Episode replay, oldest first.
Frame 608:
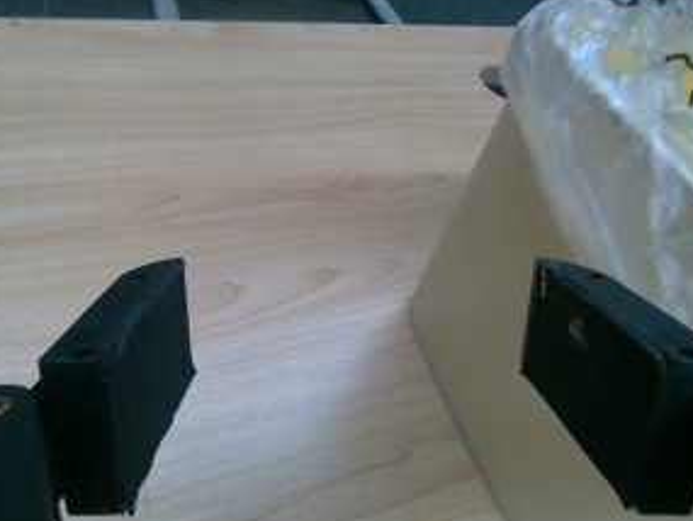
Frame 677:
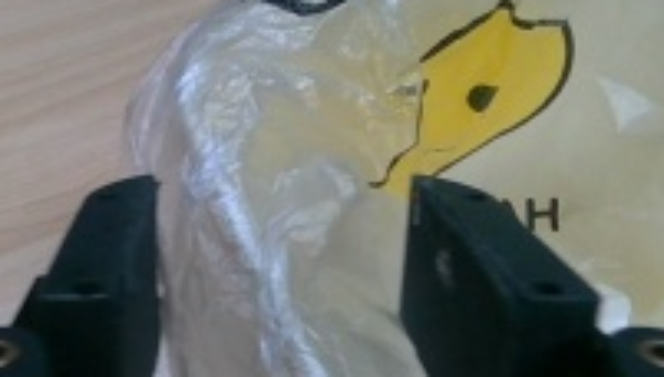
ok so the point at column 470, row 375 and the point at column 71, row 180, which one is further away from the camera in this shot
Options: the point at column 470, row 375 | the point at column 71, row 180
the point at column 71, row 180
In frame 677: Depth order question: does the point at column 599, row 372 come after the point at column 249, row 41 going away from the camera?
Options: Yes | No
No
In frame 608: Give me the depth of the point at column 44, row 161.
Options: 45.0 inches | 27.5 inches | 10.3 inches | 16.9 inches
10.3 inches
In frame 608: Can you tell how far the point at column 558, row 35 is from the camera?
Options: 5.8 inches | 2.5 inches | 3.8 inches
5.8 inches
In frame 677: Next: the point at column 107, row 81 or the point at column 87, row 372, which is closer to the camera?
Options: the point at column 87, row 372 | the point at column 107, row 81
the point at column 87, row 372
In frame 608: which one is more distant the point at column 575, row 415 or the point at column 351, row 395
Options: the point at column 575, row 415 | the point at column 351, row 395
the point at column 351, row 395
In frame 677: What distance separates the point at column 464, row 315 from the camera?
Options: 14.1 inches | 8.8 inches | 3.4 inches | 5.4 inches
3.4 inches
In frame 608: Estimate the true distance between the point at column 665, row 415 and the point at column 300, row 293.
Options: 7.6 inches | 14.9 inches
7.6 inches
